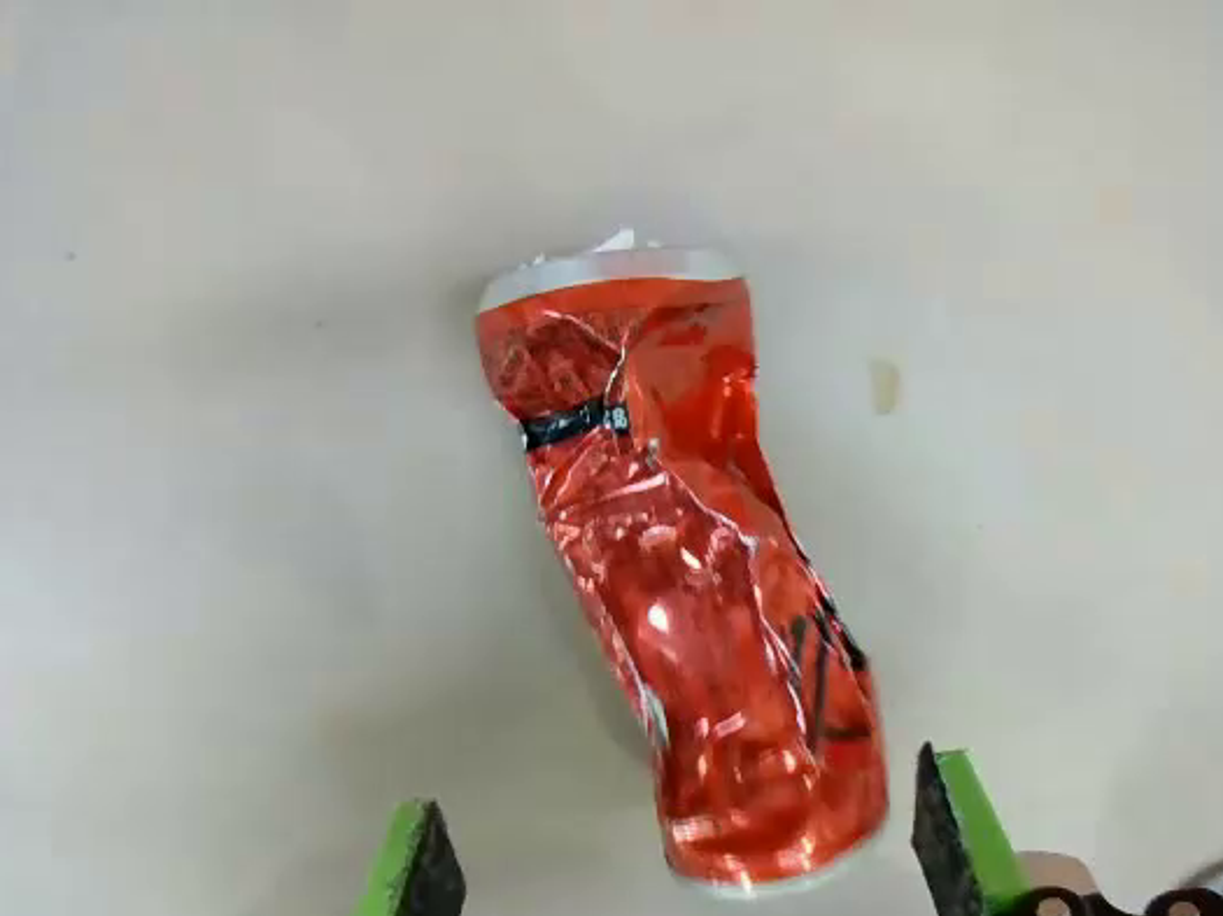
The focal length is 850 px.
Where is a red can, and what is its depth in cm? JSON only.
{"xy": [672, 607], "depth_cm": 15.5}
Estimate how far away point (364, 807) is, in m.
0.200
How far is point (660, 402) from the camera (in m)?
0.145
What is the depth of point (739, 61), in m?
0.171
